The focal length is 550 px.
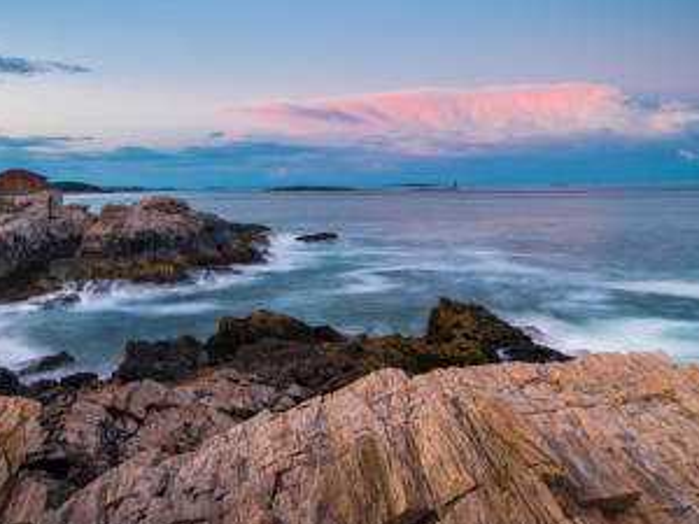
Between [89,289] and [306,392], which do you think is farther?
[89,289]

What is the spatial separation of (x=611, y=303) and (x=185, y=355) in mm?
23044

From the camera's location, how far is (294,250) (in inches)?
1965

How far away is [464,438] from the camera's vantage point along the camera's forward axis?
7.18 meters

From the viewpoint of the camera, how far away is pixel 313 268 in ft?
134

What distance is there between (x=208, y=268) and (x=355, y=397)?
91.0 feet

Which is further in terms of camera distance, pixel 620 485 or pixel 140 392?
pixel 140 392

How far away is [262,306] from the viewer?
94.2 feet

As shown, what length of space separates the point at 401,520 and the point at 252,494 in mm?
1974

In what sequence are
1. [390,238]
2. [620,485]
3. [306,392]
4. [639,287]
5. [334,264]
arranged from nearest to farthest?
[620,485], [306,392], [639,287], [334,264], [390,238]

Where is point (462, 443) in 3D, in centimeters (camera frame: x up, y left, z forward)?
(-224, -130, 711)

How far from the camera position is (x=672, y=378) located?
11099 mm

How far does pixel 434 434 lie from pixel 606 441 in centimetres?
278

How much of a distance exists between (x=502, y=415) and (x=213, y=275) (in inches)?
1142

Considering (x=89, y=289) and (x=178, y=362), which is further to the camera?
(x=89, y=289)

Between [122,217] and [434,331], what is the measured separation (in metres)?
26.7

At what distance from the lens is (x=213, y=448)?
26.8 ft

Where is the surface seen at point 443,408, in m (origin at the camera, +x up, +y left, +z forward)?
(-1.98, -1.17, 7.74)

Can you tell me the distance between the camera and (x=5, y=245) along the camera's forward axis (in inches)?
1137

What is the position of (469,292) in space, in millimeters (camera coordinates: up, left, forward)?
(-1758, -6506, 33326)

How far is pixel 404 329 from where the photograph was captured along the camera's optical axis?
25.4 m

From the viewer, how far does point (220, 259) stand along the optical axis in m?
37.3

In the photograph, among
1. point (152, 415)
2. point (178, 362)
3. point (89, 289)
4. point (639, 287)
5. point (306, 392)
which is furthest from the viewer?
point (639, 287)
